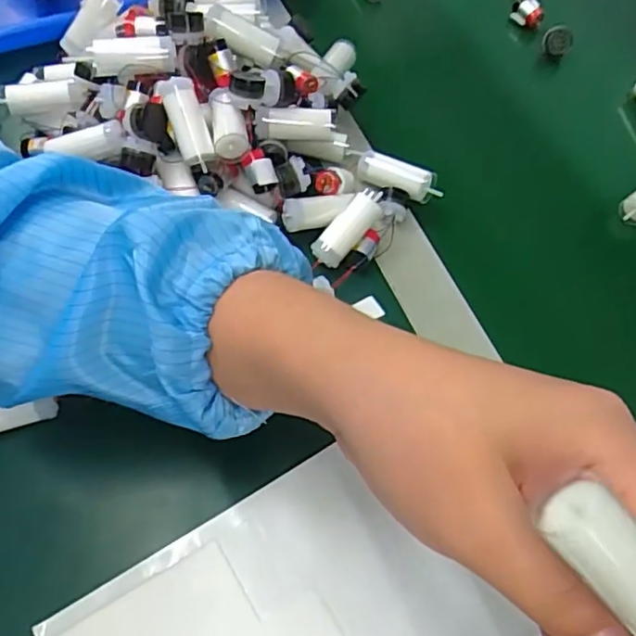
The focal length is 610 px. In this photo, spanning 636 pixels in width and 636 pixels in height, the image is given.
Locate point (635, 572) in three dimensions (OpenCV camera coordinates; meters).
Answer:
(0.080, 0.064, 0.154)

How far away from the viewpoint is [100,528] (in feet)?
1.055

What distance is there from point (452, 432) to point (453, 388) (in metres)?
0.015

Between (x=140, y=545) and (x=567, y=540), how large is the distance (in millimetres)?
233

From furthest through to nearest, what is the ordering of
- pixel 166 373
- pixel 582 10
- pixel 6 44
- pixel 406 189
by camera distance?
pixel 582 10
pixel 6 44
pixel 406 189
pixel 166 373

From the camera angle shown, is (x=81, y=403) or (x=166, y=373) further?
(x=81, y=403)

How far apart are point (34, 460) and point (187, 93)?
225 mm

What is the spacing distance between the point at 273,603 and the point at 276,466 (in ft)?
0.219

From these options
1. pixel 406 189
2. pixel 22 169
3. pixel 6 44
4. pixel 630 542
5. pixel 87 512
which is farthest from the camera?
pixel 6 44

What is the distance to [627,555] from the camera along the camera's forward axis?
15.5cm

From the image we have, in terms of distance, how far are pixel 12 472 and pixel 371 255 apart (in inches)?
9.48

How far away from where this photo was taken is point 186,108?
36.9 centimetres

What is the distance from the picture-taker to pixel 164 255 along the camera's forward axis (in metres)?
0.229

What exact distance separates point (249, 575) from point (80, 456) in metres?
0.111

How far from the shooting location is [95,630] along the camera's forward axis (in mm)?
285

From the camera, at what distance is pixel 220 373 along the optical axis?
0.241 metres

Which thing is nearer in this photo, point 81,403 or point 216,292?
point 216,292

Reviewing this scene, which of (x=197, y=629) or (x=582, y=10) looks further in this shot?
(x=582, y=10)

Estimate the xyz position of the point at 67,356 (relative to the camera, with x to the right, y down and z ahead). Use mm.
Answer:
(-102, 16, 249)

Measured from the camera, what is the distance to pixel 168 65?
0.384 meters

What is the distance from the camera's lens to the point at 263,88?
370 mm

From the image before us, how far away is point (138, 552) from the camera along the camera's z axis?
31.8 centimetres

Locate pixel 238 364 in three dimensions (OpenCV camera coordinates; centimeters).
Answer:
(-3.0, 1.8, 23.1)
